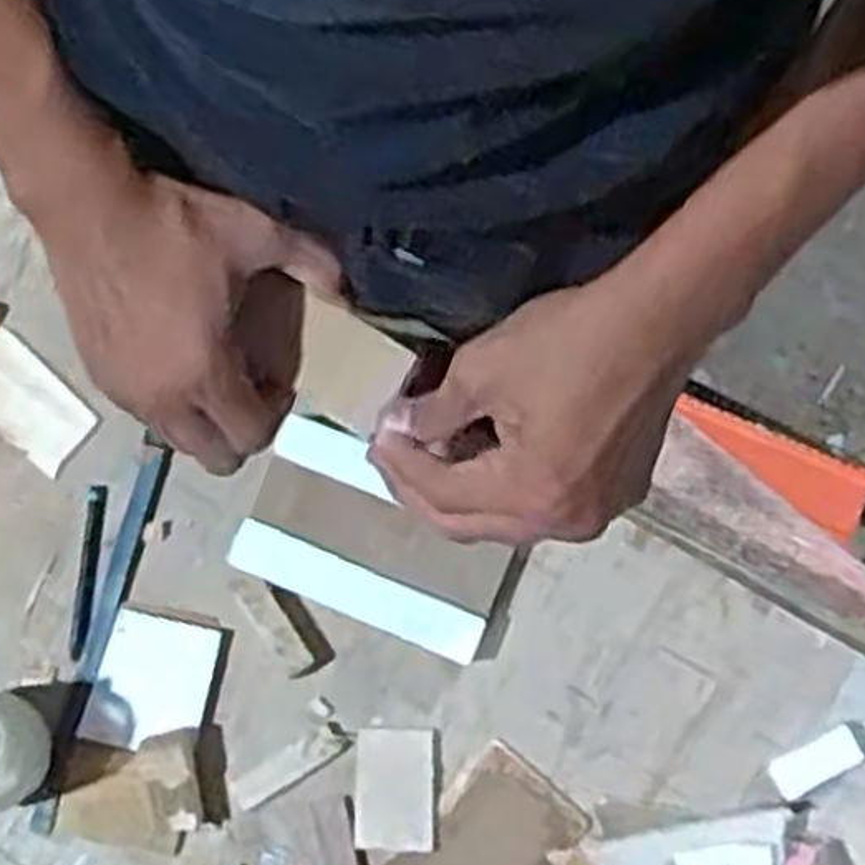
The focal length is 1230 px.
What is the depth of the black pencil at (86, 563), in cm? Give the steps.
Opposite edges: (99, 484), (76, 663)
Physical span across the view ≈ 10.5 cm
Span in the image = √((99 - 76)² + (663 - 484)²) = 180 px
Depth = focal length × physical span / span in the image = 1230 × 10.5 / 180 = 71.8 cm
